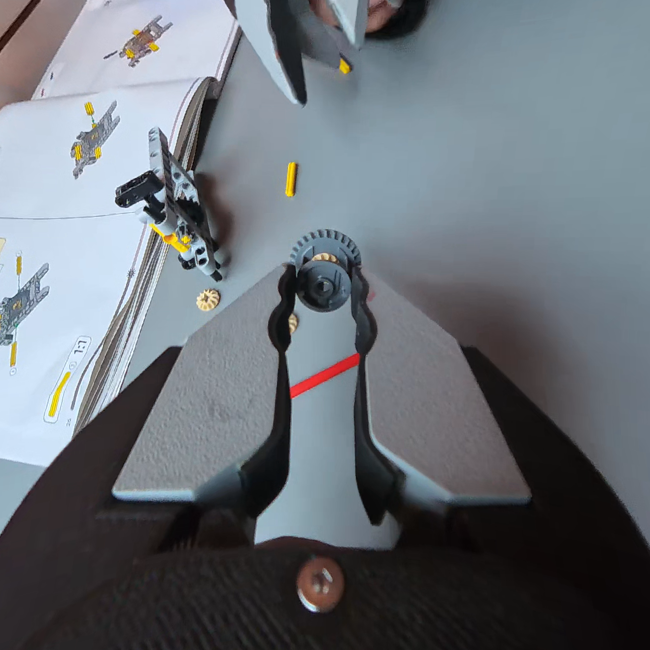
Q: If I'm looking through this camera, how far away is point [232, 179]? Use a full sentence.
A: From the viewpoint of this photo, point [232, 179] is 24.6 cm away.
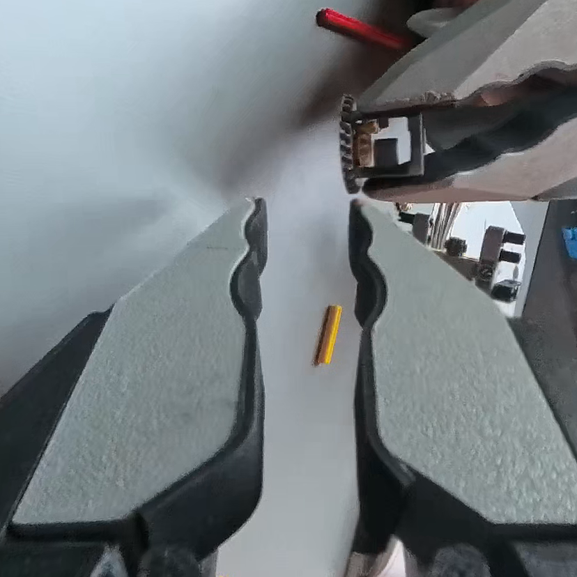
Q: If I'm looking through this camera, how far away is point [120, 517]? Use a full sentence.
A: From the viewpoint of this photo, point [120, 517] is 6.6 cm away.
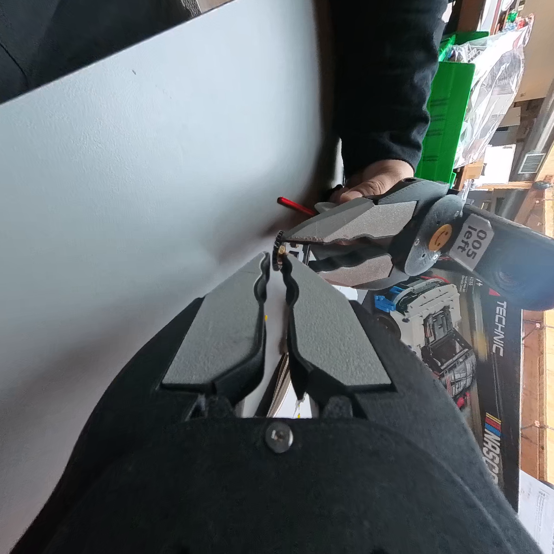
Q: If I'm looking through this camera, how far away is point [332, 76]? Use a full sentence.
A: From the viewpoint of this photo, point [332, 76] is 23.2 cm away.
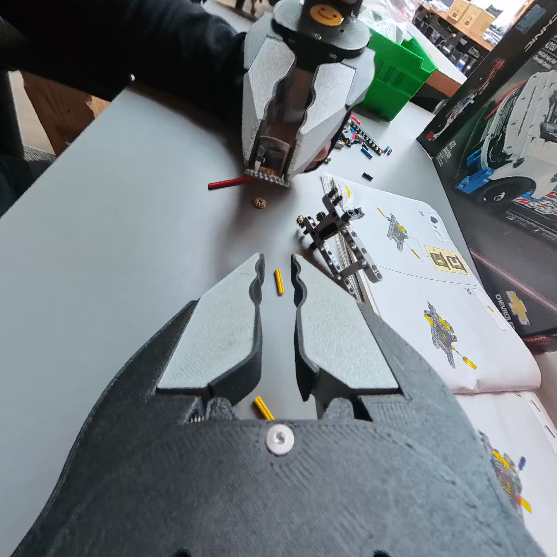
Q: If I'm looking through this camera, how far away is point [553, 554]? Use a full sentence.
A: From the viewpoint of this photo, point [553, 554] is 16.0 cm away.
